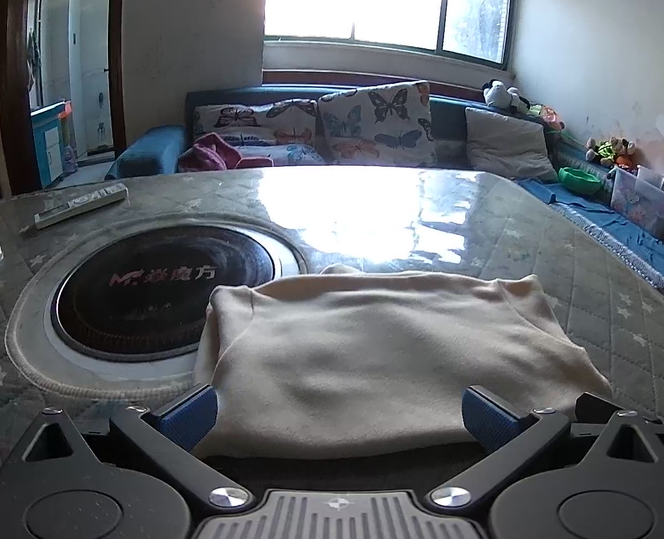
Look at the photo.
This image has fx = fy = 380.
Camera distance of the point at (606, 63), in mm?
1726 millimeters.
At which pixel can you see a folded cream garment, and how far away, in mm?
(379, 361), 233 millimeters
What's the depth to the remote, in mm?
467 millimeters.
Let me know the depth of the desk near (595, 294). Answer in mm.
363 millimeters.
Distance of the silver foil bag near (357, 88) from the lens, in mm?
This image doesn't seem to have a silver foil bag in it.
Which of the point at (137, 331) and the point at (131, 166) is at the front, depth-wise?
The point at (137, 331).
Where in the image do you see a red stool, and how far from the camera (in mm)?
I can't see the red stool here.
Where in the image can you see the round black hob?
(153, 289)
